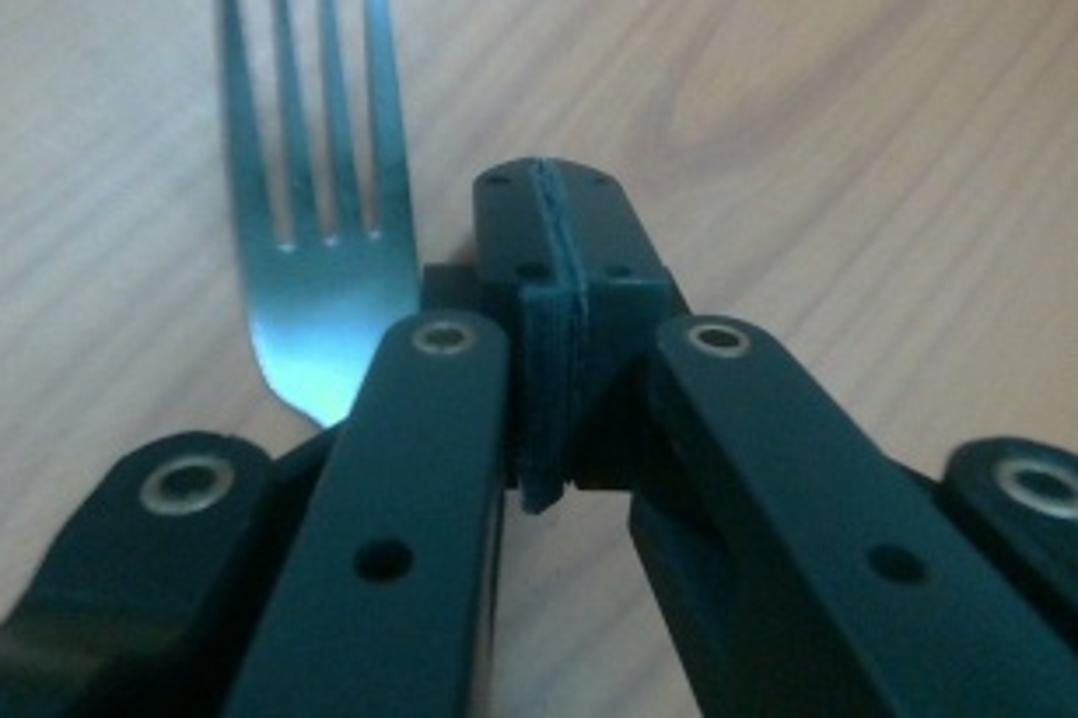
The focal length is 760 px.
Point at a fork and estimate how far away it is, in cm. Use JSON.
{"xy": [330, 278], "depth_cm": 10.3}
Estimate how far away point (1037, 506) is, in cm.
6.1
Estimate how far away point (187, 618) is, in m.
0.051
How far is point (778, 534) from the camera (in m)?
0.056
